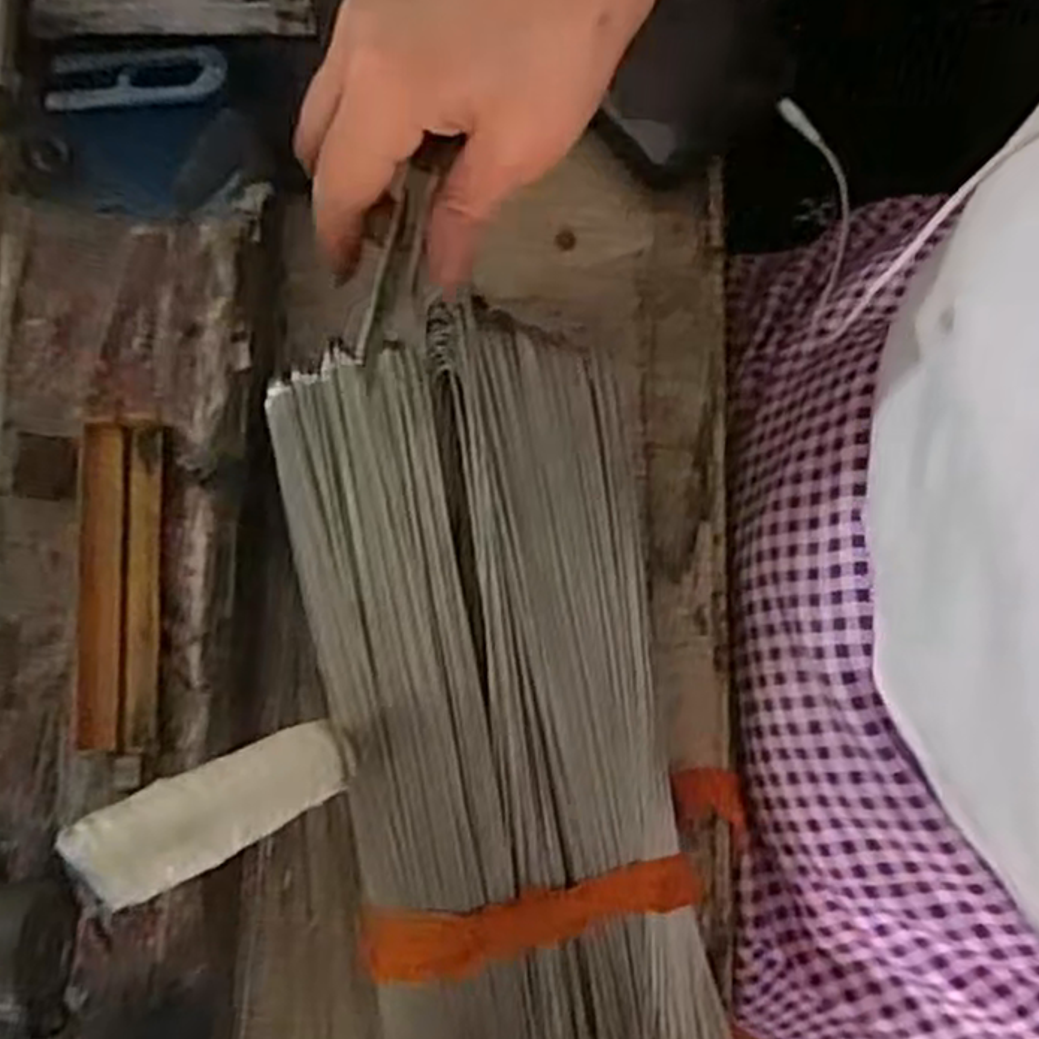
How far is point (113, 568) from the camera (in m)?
0.364
